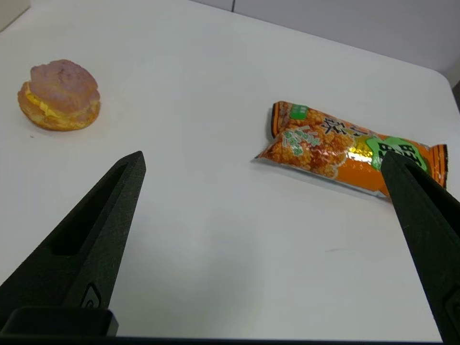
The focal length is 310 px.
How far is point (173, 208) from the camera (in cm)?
30.8
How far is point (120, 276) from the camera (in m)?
0.263
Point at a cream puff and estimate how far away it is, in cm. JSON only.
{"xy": [59, 95], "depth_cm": 30.8}
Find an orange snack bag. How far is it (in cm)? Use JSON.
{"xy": [348, 153], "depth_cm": 32.9}
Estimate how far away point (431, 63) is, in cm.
54.4
